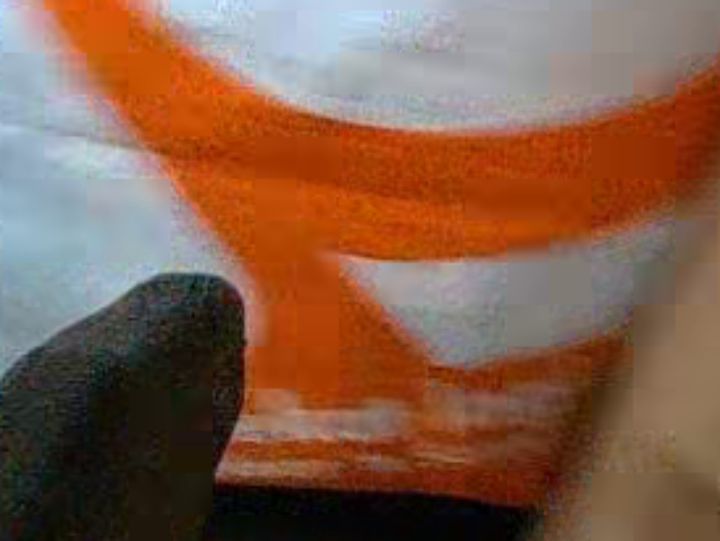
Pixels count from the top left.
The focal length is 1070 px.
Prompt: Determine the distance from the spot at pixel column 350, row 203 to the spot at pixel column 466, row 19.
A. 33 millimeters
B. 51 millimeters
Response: B. 51 millimeters

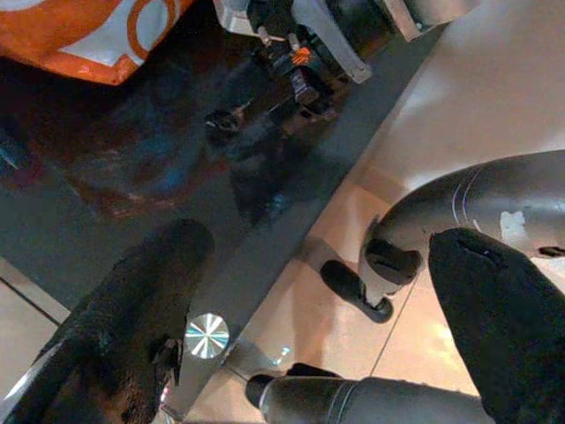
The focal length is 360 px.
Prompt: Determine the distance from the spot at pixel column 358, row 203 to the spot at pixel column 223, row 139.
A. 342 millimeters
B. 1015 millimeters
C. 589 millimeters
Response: C. 589 millimeters

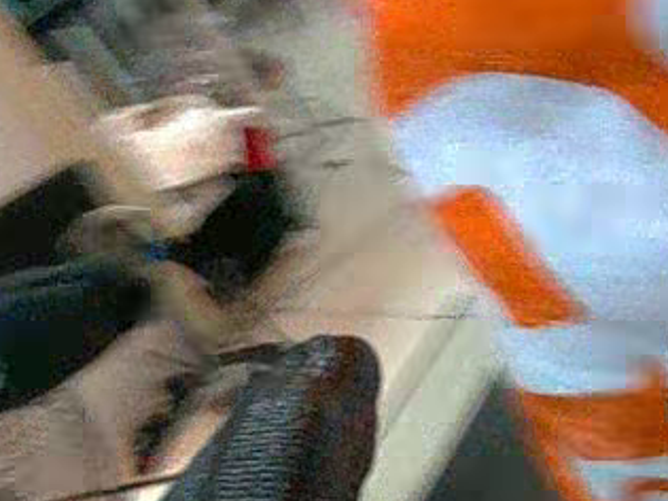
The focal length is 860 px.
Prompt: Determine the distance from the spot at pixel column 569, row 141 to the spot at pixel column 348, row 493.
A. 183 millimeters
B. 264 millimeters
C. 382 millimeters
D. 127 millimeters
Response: A. 183 millimeters

